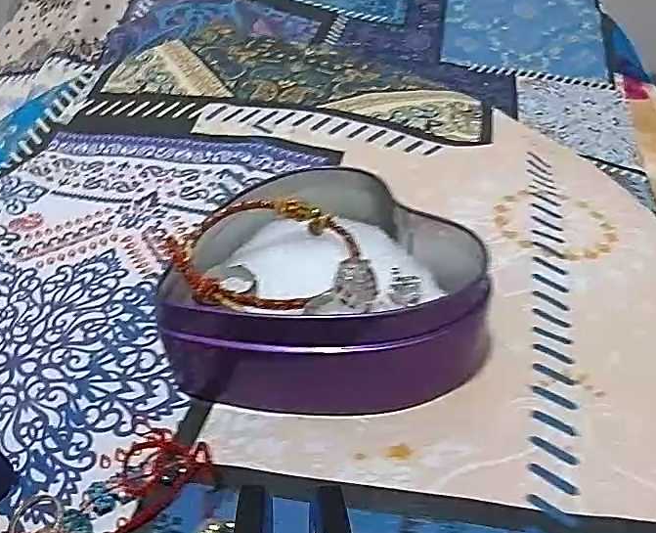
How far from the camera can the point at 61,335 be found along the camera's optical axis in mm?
204

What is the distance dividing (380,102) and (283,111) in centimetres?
5.6

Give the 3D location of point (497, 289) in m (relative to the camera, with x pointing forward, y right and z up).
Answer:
(0.211, 0.061, -0.007)

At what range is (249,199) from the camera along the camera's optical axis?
0.721ft

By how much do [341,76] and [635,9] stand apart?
1294 mm

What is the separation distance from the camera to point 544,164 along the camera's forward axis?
11.68 inches

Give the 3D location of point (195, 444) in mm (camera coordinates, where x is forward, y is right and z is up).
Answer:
(164, -38, -50)

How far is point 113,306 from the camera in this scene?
0.219 meters

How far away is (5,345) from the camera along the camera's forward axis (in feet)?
0.663

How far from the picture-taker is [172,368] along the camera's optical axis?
0.606 feet

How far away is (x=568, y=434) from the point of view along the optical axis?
0.154 meters

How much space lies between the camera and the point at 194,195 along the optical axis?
28.3 centimetres

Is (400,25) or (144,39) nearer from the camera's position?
(144,39)

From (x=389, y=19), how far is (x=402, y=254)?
567mm

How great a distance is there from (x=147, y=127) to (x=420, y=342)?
0.753ft

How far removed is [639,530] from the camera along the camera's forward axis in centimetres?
12.6

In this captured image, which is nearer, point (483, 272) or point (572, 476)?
point (572, 476)

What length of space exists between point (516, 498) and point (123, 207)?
0.217 meters

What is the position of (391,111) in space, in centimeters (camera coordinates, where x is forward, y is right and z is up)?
(33.1, 3.6, 8.7)

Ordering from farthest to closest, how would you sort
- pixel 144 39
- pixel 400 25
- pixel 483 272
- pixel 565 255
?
pixel 400 25 → pixel 144 39 → pixel 565 255 → pixel 483 272

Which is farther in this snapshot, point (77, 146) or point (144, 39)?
point (144, 39)

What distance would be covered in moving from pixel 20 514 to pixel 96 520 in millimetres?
26

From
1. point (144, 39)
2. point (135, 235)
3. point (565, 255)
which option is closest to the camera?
point (565, 255)
